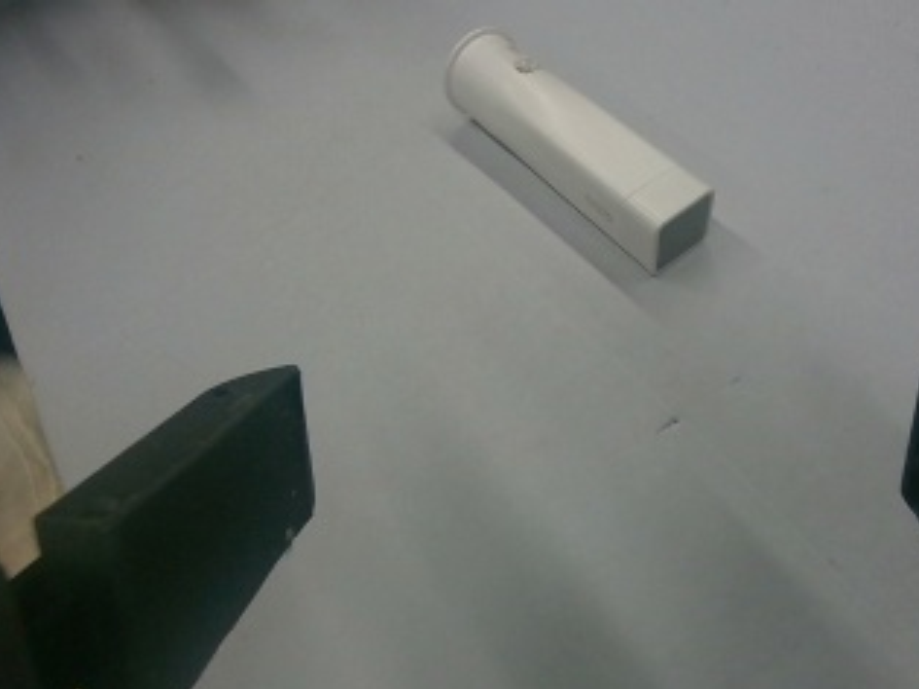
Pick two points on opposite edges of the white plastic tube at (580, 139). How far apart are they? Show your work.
Real span ≈ 2.3 cm
Edges: (546, 180), (604, 111)
Span in pixels = √((604 − 546)² + (180 − 111)²) = 90 px
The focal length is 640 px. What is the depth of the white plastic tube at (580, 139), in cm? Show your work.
Distance from the camera = focal length × real span ÷ span in pixels = 640 × 2.3 ÷ 90 = 16.4 cm
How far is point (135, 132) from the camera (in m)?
0.22
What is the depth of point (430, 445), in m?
0.15
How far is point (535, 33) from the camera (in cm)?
22.4
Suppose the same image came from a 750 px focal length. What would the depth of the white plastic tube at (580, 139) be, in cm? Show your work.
Distance from the camera = focal length × real span ÷ span in pixels = 750 × 2.3 ÷ 90 = 19.2 cm
